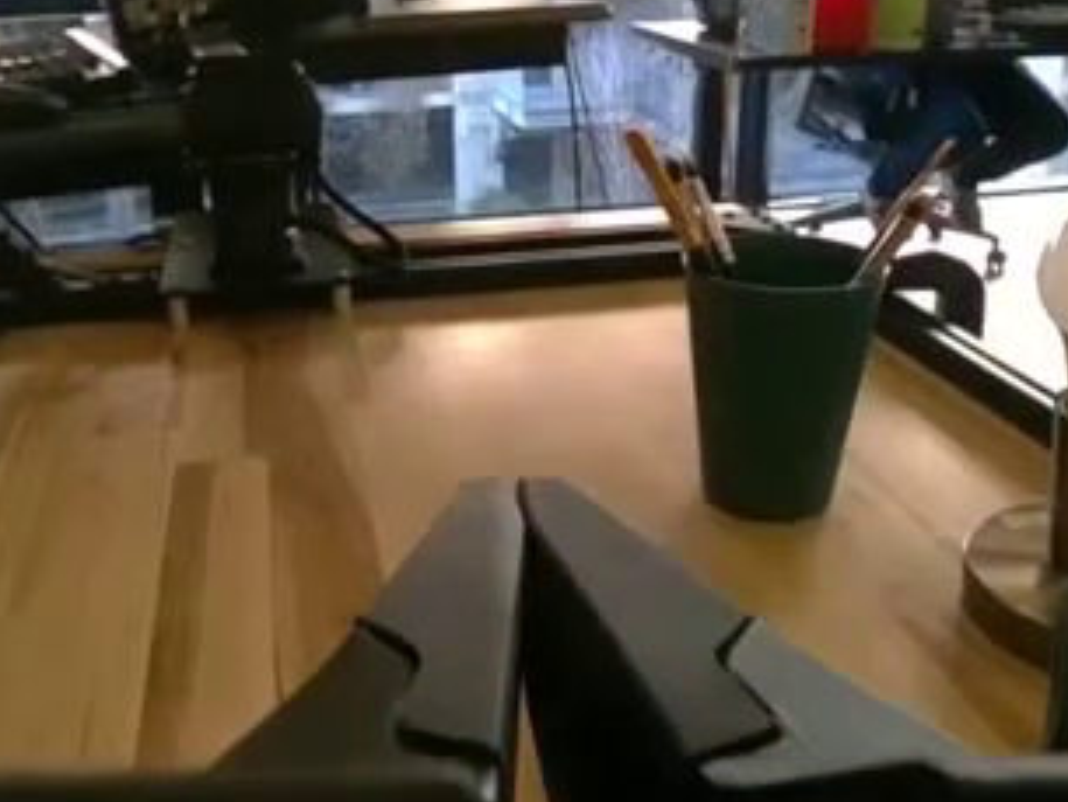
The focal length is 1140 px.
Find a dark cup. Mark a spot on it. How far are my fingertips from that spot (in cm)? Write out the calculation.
Where the fingertips would meet: pixel (536, 515), depth: about 10.9 cm
Dark cup: pixel (779, 309), depth: about 43.4 cm
Forward = object depth - fingertip depth = 43.4 - 10.9 = 32.5 cm
Right of the fingertips: about 12.4 cm
Down from the fingertips: about -2.3 cm
Straight-line distance = sqrt(forward^2 + right^2 + down^2) = sqrt(32.5^2 + 12.4^2 + (-2.3)^2) = 34.9 cm
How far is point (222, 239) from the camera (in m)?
0.743
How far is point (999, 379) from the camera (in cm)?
57.2
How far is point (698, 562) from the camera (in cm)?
45.1
